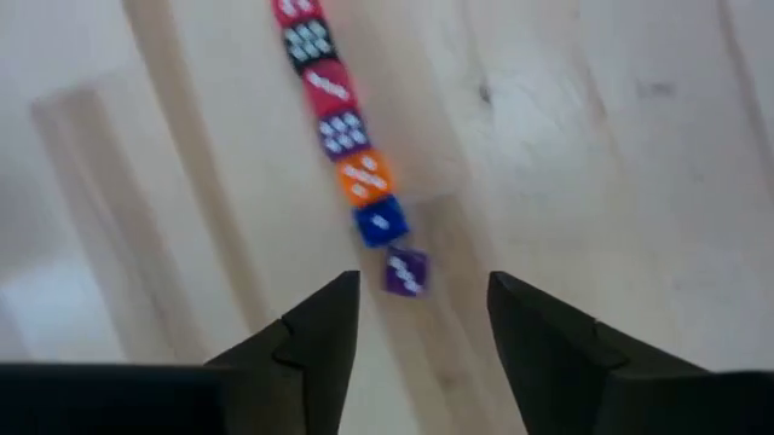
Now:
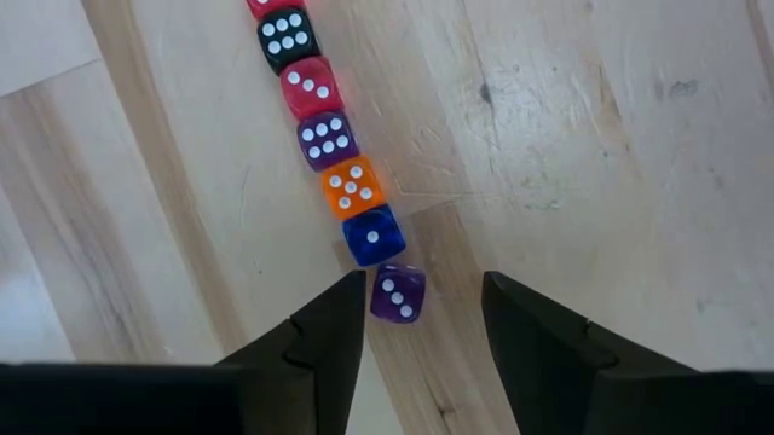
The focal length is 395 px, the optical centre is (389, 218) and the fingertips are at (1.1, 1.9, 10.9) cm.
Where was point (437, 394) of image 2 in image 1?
[441, 365]
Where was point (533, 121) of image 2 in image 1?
[528, 119]
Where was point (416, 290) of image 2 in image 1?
[420, 268]
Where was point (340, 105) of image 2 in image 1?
[355, 104]
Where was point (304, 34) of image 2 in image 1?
[324, 42]
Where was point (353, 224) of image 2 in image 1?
[365, 210]
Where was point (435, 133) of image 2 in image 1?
[440, 128]
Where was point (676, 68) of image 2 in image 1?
[656, 72]
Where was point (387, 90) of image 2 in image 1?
[397, 88]
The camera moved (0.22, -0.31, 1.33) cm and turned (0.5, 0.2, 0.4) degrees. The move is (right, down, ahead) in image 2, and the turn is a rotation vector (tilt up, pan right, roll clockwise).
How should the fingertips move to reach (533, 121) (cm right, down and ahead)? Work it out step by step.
In image 1: (528, 119)
Lens distortion: small
With the camera's turn undone = (528, 119) rotated by (-0.5, -0.2, -0.4) degrees = (525, 122)
Disparity in x = 525 − 533 = -8 px, too small to triangulate
Depth by eye ≈ 11.1 cm
Right of the camera = (x − centre x) × depth ÷ focal length = (533 − 389) × 11.1 ÷ 395 = 4.0 cm
Down from the camera = (y − centre y) × depth ÷ focal length = (121 − 218) × 11.1 ÷ 395 = -2.7 cm
Offset = (right, down, depth) − fingertips = (4.0, -2.7, 11.1) − (1.1, 1.9, 10.9) = (2.9, -4.6, 0.2) cm
Would the fingertips close on that exact spot? no
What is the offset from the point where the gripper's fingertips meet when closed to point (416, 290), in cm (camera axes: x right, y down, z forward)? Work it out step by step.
In image 1: (420, 268)
Lens distortion: small
With the camera's turn undone = (420, 268) rotated by (-0.5, -0.2, -0.4) degrees = (419, 271)
Disparity in y = 271 − 290 = -19 px
Pixels from centre = 271 − 218 = 53 px
Depth = (focal length × move down − pixels from centre × move ahead) ÷ disparity = (395 × (-0.31) − 53 × 1.33) ÷ (-19) = (-122.45 − 70.49) ÷ (-19) = -192.94 ÷ (-19) = 10.2 cm
Right of the camera = (x − centre x) × depth ÷ focal length = (416 − 389) × 10.2 ÷ 395 = 0.7 cm
Down from the camera = (y − centre y) × depth ÷ focal length = (290 − 218) × 10.2 ÷ 395 = 1.9 cm
Offset = (right, down, depth) − fingertips = (0.7, 1.9, 10.2) − (1.1, 1.9, 10.9) = (-0.4, 0.0, -0.7) cm
Would the fingertips close on that exact spot? yes
